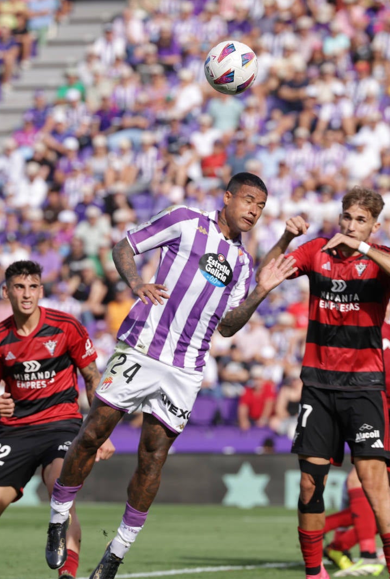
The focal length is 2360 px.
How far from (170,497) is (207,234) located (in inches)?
770

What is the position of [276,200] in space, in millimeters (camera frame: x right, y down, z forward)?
(1342, -1481, 39080)

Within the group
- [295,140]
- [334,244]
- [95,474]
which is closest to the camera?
[334,244]

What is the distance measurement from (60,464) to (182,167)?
26040mm

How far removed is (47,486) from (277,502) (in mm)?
17387

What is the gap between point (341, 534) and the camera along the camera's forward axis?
19918 millimetres

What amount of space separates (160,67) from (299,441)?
32908 millimetres

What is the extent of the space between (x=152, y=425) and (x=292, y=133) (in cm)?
2796

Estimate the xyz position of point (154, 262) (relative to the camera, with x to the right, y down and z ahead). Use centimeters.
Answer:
(-67, -45, 3882)

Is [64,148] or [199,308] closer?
[199,308]

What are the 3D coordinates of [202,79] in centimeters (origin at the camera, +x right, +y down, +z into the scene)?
(14, -405, 4552)

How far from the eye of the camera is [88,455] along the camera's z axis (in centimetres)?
1420

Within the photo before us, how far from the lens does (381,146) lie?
39.1m

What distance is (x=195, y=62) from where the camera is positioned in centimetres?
4640

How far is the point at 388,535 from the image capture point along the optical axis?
14518 mm

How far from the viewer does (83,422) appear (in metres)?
14.6

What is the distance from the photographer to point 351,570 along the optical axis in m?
19.6

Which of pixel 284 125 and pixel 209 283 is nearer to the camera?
pixel 209 283

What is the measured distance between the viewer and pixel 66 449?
1574cm

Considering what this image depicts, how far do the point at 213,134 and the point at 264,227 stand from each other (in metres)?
4.94

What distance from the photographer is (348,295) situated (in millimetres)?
14906

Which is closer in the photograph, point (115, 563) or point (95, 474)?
point (115, 563)

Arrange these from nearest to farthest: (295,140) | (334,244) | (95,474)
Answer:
(334,244), (95,474), (295,140)
